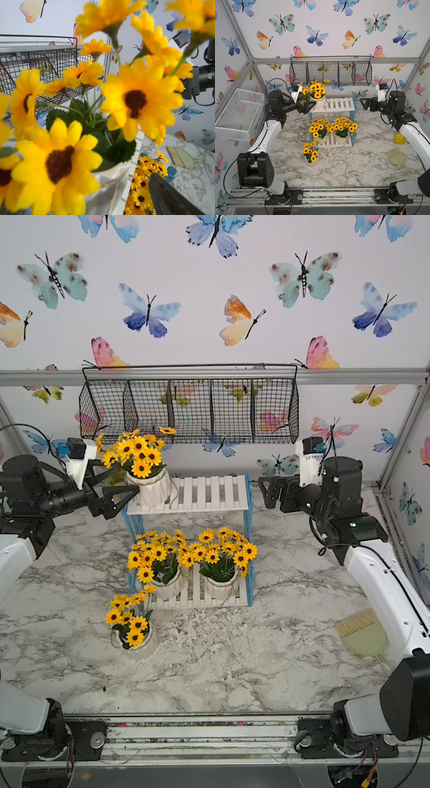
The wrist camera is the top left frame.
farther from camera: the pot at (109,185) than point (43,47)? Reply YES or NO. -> NO
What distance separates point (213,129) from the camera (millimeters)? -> 746mm
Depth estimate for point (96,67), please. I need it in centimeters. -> 10.8cm
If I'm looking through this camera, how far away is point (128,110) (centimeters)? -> 6.8cm
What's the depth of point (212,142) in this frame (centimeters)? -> 77.0cm
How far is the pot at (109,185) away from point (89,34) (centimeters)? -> 10.6cm
